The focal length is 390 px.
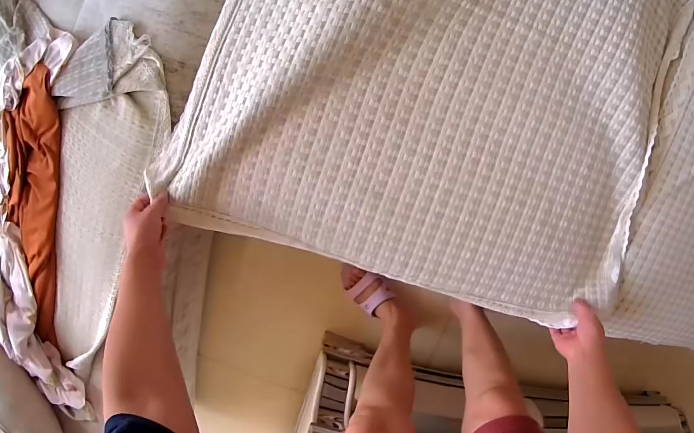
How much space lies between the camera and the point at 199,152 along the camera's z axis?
52.9 centimetres

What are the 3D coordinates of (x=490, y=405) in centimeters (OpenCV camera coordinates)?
(23.3, 34.3, 60.5)

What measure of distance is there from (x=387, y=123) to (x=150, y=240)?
1.141ft

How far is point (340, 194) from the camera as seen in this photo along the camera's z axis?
1.762ft

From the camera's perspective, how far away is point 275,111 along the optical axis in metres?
0.496

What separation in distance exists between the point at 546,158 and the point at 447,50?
0.217 metres

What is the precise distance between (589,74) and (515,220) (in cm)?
25.2

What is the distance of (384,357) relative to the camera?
2.723 ft

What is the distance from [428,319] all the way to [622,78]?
0.821m

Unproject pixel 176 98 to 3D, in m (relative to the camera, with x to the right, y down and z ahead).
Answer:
(-0.272, -0.172, 0.549)

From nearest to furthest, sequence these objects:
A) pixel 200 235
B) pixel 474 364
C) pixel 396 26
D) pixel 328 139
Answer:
pixel 396 26, pixel 328 139, pixel 474 364, pixel 200 235

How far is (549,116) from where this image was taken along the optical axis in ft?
1.637

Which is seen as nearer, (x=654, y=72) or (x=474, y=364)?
(x=654, y=72)

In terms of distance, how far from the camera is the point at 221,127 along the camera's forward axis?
511mm

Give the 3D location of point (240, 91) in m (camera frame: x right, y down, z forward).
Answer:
(-0.150, -0.162, 0.499)

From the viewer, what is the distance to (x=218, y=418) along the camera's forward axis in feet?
4.032

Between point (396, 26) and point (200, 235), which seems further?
point (200, 235)

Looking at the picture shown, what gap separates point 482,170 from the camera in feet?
1.719

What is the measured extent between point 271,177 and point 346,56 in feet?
0.631

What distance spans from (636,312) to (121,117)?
968mm

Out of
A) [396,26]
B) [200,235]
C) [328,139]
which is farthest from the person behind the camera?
[200,235]

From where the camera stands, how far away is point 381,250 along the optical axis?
1.853 ft
